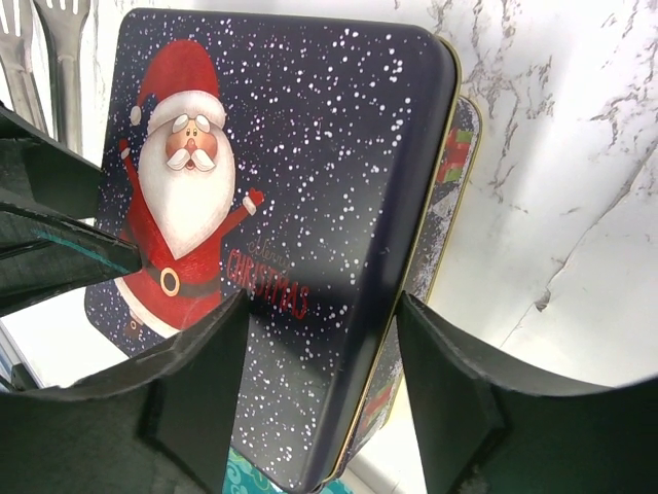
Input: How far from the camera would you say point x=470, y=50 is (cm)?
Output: Roughly 15.5 cm.
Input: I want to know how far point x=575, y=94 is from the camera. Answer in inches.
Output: 5.4 in, roughly.
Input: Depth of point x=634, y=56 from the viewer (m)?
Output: That's 0.128 m.
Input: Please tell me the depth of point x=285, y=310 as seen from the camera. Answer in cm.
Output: Close to 13.9 cm.
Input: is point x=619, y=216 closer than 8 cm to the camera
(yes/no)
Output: no
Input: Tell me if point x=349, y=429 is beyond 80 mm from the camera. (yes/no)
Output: yes
